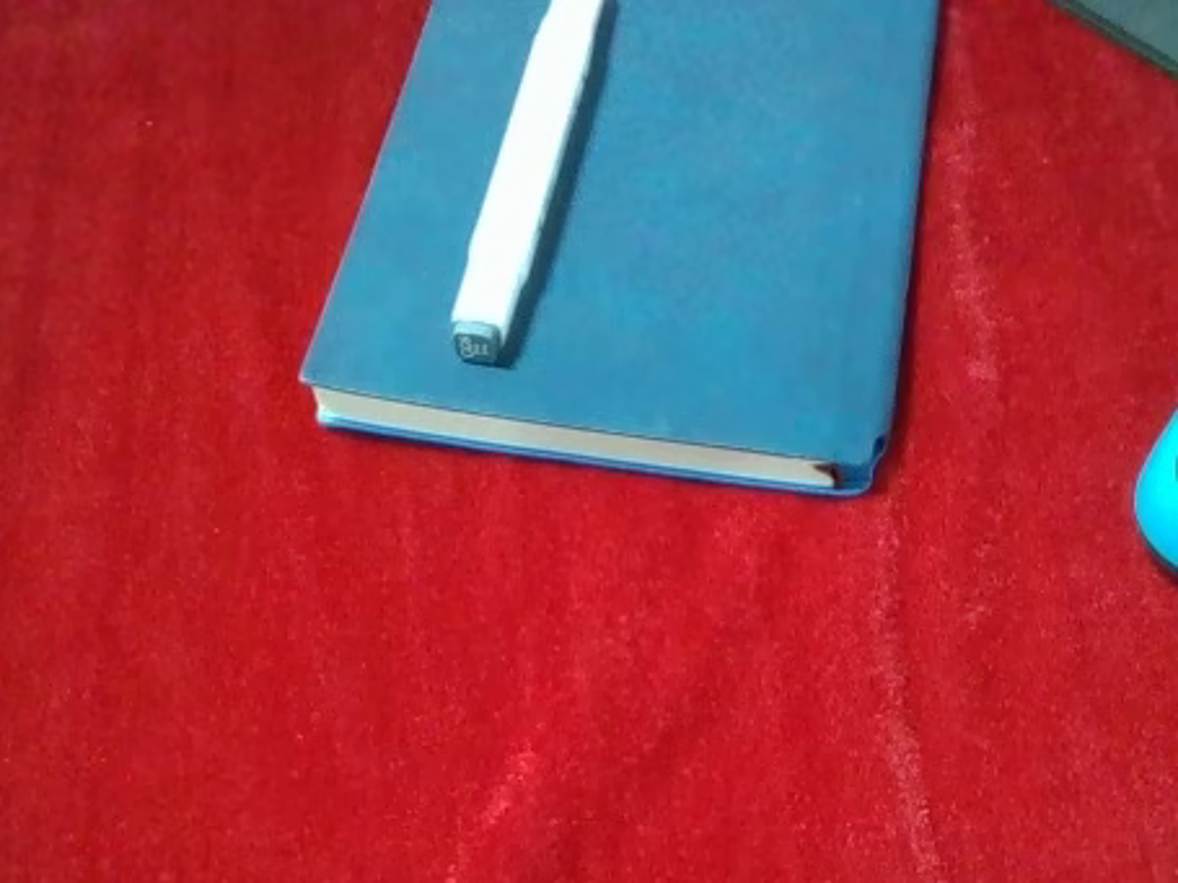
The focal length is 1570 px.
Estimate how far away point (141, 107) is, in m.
0.503
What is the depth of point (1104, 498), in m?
0.420
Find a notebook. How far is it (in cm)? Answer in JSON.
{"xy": [713, 319], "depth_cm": 43.4}
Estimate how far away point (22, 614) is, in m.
0.407
